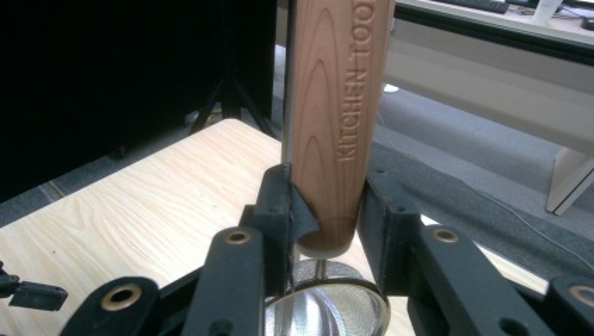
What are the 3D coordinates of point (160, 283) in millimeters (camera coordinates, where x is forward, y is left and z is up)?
(372, 167, -143)

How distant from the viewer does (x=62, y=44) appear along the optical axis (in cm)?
93.4

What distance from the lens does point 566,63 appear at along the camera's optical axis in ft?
4.032

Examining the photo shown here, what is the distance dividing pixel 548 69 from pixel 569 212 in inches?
33.28

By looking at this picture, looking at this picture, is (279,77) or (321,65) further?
(279,77)

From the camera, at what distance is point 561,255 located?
140.5 centimetres

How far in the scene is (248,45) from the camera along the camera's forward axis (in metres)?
1.458

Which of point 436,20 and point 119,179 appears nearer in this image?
point 119,179

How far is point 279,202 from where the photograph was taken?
0.081 m

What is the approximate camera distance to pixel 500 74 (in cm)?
137.5

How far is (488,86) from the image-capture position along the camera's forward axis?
1427 millimetres

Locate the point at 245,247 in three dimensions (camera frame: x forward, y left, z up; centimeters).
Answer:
(6.7, 1.1, -1.7)

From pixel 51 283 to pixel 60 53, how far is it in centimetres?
88.4

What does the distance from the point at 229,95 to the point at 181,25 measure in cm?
36.3

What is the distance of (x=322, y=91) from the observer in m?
0.081

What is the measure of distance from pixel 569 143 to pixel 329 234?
70.69 inches

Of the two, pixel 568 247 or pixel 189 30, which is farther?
pixel 568 247
